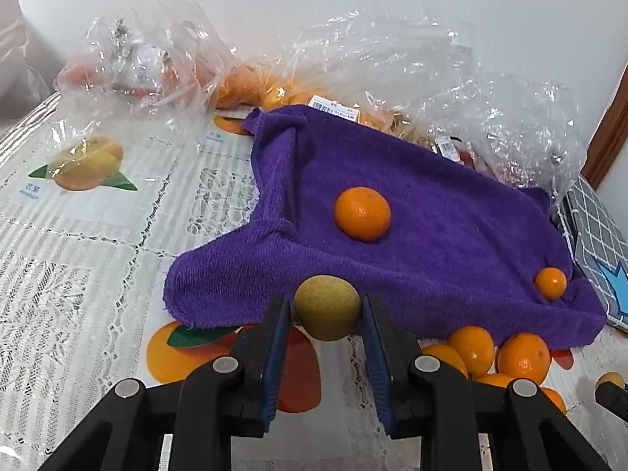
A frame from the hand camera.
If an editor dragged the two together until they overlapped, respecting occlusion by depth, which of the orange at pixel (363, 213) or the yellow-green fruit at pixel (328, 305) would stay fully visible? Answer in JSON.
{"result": "the yellow-green fruit"}
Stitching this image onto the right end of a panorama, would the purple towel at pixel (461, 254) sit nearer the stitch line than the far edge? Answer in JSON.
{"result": "no"}
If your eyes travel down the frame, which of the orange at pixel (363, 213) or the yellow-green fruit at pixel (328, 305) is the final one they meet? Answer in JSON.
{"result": "the yellow-green fruit"}
